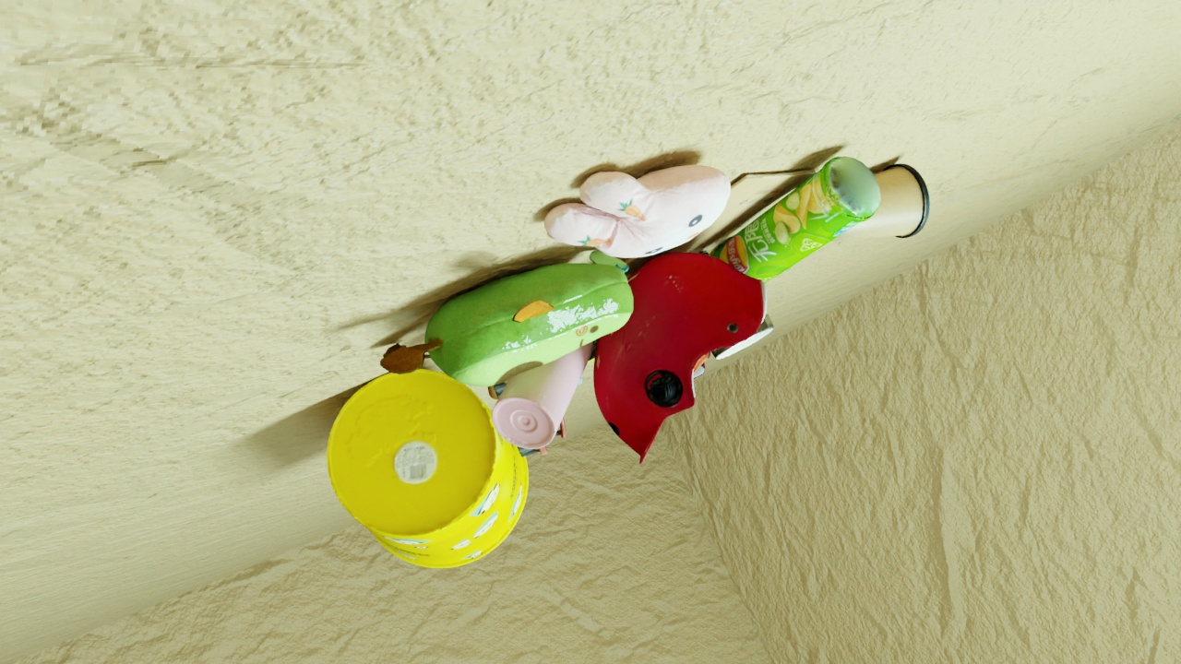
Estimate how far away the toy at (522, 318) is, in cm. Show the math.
Edges: (385, 369), (627, 267)
Physical size parallel to the image plane: about 23.9 cm
Size in the image = sqrt((627 - 385)^2 + (369 - 267)^2) = 263 px
Focal length: about 850 px
Depth = focal length * physical size / size in the image = 850 * 23.9 / 263 = 77.2 cm
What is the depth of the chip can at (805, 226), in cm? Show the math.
Edges: (736, 270), (870, 168)
Physical size parallel to the image plane: about 18.3 cm
Size in the image = sqrt((870 - 736)^2 + (270 - 168)^2) = 168 px
Depth = focal length * physical size / size in the image = 850 * 18.3 / 168 = 92.6 cm
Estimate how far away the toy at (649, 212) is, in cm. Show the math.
Edges: (544, 219), (726, 206)
Physical size parallel to the image plane: about 14.6 cm
Size in the image = sqrt((726 - 544)^2 + (219 - 206)^2) = 182 px
Depth = focal length * physical size / size in the image = 850 * 14.6 / 182 = 68.2 cm
